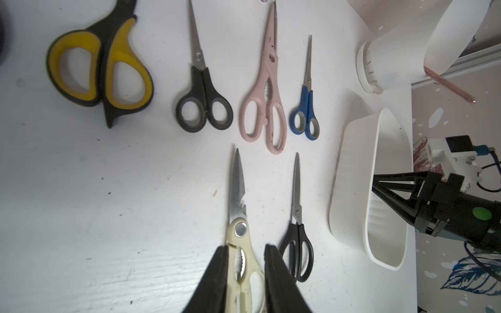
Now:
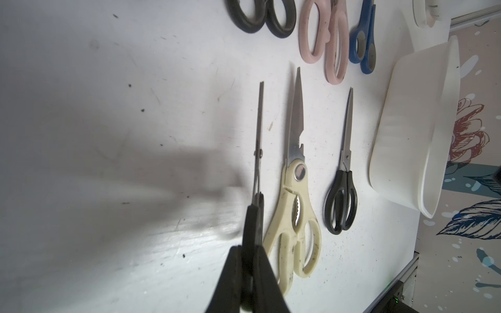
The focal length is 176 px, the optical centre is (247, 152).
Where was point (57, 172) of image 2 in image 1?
[45, 238]
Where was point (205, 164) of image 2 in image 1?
[155, 227]
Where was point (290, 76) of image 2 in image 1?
[231, 154]
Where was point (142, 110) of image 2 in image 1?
[109, 193]
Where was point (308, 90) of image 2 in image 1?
[251, 161]
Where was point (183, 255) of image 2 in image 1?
[131, 302]
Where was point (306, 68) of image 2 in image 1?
[248, 145]
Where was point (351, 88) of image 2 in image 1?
[297, 153]
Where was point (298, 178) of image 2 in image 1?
[239, 234]
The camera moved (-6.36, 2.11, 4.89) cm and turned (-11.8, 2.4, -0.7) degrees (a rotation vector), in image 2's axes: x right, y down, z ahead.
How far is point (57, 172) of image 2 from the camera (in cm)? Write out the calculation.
In image 1: (45, 238)
Lens distortion: small, but non-square pixels can throw off triangulation
Depth: about 7.8 cm
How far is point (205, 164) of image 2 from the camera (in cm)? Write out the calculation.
In image 1: (155, 227)
Lens distortion: small, but non-square pixels can throw off triangulation
Depth: about 11.7 cm
